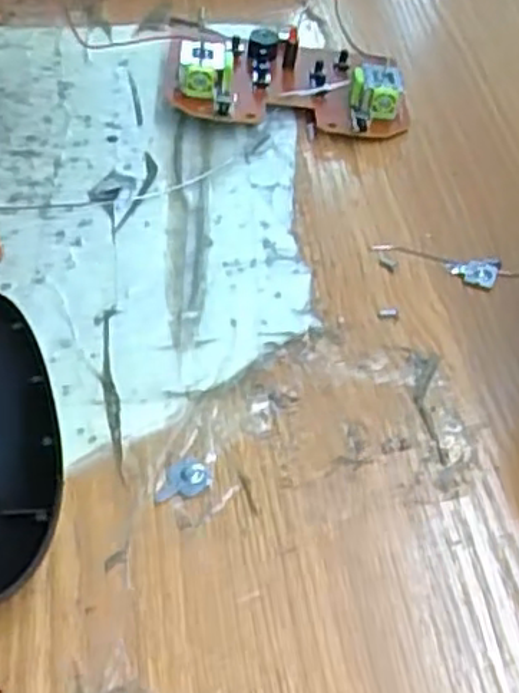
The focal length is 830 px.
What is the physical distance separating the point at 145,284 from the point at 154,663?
0.11m

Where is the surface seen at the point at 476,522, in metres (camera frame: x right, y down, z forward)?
(0.053, 0.043, 0.203)

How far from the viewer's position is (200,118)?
294mm

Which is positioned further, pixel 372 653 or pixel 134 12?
pixel 134 12

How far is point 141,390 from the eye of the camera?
225 millimetres

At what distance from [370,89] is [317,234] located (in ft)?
0.22

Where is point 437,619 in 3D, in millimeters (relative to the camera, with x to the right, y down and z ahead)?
(40, 61, 188)

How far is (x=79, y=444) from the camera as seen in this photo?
217 millimetres

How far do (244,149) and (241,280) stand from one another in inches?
2.52

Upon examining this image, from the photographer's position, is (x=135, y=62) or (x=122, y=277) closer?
(x=122, y=277)

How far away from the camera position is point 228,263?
0.845 ft

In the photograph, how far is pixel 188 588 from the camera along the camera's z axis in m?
0.19

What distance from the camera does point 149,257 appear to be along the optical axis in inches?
10.20

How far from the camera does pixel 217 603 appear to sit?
0.19m

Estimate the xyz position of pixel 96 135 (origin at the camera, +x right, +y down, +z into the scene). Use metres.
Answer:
(-0.058, -0.076, 0.300)

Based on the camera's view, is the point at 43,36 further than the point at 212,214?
Yes

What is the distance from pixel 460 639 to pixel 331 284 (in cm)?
11.2

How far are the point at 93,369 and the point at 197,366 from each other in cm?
2.8

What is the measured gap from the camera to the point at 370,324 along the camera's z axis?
0.803 ft

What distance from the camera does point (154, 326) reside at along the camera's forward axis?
9.50 inches

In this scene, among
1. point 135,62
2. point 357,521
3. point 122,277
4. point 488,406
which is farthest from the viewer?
point 135,62

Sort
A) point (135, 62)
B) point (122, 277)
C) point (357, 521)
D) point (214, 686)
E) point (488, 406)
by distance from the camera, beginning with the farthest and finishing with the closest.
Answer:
point (135, 62)
point (122, 277)
point (488, 406)
point (357, 521)
point (214, 686)

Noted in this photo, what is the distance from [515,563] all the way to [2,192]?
0.20 meters
